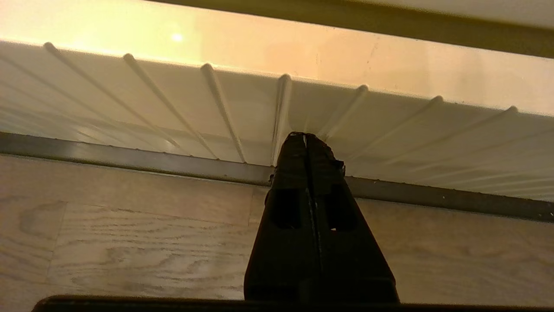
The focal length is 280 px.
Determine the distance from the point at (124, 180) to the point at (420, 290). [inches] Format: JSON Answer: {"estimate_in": 21}
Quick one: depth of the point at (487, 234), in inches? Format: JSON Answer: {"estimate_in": 19}
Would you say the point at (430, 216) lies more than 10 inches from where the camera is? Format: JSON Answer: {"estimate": true}
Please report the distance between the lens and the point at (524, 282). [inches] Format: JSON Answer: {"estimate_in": 19}
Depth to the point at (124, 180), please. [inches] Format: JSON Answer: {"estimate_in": 19}
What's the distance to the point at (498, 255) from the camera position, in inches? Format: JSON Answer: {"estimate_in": 19}
